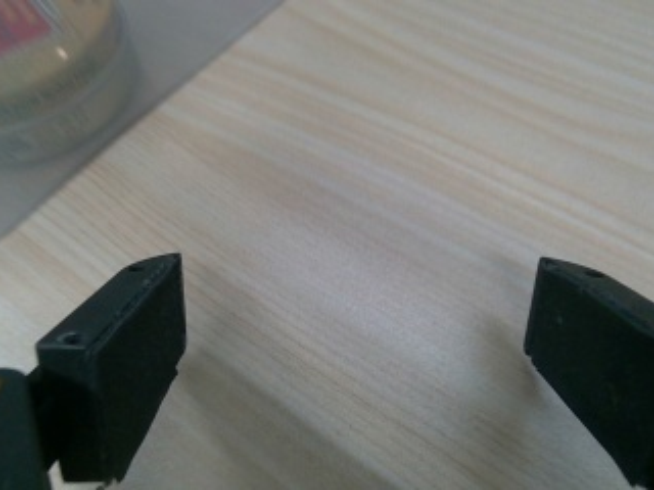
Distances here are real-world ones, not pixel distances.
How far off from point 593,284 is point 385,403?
49 millimetres

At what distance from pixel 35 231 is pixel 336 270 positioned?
8.3 centimetres

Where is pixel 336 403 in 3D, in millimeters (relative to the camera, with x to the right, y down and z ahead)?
(2, 36, 100)

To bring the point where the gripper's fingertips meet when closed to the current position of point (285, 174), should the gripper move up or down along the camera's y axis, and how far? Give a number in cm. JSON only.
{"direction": "up", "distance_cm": 2.7}

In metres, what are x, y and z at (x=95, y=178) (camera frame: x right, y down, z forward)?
(-0.068, -0.019, 0.127)

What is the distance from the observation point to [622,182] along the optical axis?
0.13m

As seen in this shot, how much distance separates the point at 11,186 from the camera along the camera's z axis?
0.410 ft

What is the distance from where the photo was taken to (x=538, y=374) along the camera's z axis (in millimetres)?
105

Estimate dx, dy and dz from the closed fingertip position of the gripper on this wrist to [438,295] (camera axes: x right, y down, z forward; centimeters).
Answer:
(2.3, 0.6, 0.0)

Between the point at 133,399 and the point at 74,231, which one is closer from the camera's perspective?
the point at 133,399

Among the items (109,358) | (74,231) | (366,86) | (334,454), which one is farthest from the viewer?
(366,86)

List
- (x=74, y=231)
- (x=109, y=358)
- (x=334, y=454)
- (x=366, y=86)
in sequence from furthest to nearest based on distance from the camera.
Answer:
(x=366, y=86)
(x=74, y=231)
(x=334, y=454)
(x=109, y=358)

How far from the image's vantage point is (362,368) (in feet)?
0.34

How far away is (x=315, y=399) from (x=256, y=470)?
19 millimetres

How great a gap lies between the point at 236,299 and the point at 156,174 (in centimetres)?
4.7

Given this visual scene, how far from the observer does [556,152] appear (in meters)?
0.14

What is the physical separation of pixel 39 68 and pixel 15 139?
0.02 meters

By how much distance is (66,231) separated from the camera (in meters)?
0.12

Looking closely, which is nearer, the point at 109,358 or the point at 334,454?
the point at 109,358

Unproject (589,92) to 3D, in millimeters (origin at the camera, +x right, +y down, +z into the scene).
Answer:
(86, -50, 148)

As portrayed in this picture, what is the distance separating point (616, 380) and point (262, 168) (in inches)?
3.87

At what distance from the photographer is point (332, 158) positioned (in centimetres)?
13.3

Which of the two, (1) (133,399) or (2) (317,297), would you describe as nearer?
(1) (133,399)

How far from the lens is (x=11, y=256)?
0.379 feet

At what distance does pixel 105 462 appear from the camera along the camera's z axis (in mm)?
60

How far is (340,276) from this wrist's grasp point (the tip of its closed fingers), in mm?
3

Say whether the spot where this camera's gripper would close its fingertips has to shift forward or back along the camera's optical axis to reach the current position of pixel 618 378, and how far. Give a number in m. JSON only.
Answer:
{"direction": "back", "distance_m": 0.044}
